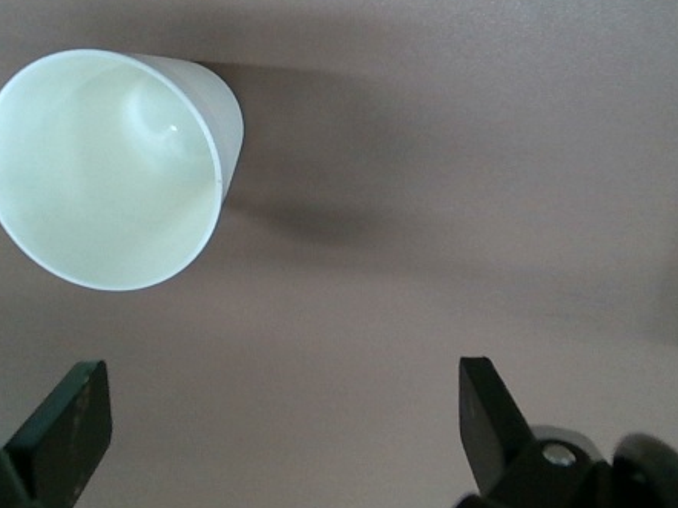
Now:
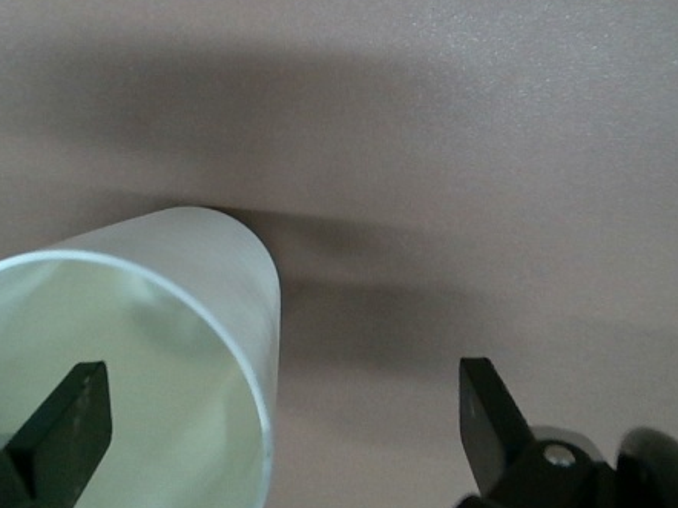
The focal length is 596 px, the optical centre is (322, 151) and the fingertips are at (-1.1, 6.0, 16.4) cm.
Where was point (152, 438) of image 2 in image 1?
[150, 219]
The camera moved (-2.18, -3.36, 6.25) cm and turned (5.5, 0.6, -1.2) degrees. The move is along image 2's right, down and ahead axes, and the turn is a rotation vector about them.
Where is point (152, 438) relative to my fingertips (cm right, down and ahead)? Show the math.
Match in image 1: (150, 219)
Lens distortion: small
Without the rotation = (150, 219) rotated by (-5.5, -0.6, 1.2) degrees = (138, 274)
Disparity in y = 274 - 438 = -164 px
Pixels from centre = 274 - 151 = 123 px
Depth = (focal length * move down - pixels from centre * move ahead) / disparity = (596 * (-3.36) - 123 * 6.25) / (-164) = (-2002.56 - 768.75) / (-164) = -2771.31 / (-164) = 16.9 cm
Right of the camera = (x - centre x) * depth / focal length = (152 - 322) * 16.9 / 596 = -4.8 cm
Down from the camera = (y - centre y) * depth / focal length = (438 - 151) * 16.9 / 596 = 8.1 cm
From the fingertips = (right, down, depth) - fingertips = (-4.8, 8.1, 16.9) - (-1.1, 6.0, 16.4) = (-3.7, 2.1, 0.5) cm
Is that point where the fingertips would close? no
